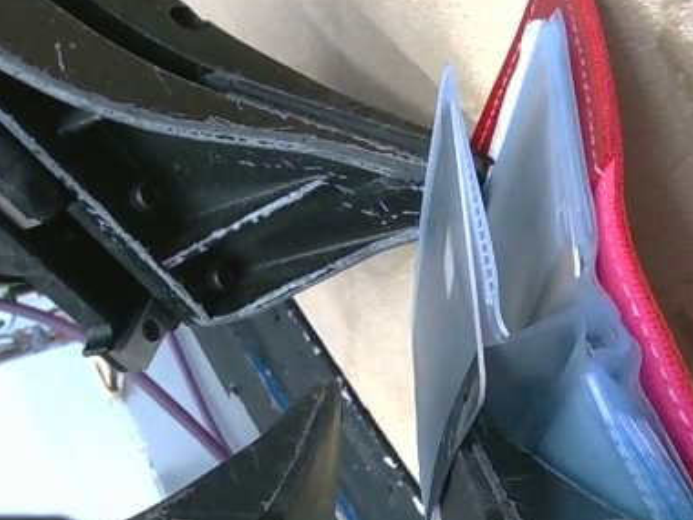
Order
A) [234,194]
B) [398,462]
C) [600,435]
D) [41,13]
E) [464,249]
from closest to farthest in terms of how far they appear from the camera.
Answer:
[600,435] → [464,249] → [41,13] → [234,194] → [398,462]

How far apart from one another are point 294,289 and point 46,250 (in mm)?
60

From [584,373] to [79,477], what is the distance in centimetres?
136.8

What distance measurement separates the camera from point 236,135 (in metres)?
0.16

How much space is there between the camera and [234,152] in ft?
0.54

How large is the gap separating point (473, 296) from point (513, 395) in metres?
0.02

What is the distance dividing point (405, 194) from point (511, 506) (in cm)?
9.6

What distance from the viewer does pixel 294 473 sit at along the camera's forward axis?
9.3 cm

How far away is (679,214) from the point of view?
0.13m

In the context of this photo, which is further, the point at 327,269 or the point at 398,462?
the point at 398,462

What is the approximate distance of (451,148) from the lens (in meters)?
0.14

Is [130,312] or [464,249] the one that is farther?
[130,312]

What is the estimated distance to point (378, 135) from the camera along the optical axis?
0.16 m

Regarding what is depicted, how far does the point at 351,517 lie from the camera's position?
30.8 centimetres

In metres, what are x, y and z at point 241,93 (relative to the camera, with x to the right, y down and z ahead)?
(-0.023, -0.037, 0.166)

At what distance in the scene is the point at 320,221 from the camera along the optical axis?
6.97 inches

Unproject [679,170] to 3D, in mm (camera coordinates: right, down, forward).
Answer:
(60, -16, 127)

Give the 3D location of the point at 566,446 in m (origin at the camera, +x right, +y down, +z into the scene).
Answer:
(0.035, 0.030, 0.111)

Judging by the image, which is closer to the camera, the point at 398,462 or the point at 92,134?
the point at 92,134

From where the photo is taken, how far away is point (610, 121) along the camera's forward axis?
0.401 feet

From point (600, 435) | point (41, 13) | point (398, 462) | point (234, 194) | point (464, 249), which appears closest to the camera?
point (600, 435)

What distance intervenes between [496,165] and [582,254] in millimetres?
44

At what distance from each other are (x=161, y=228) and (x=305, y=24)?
0.312ft
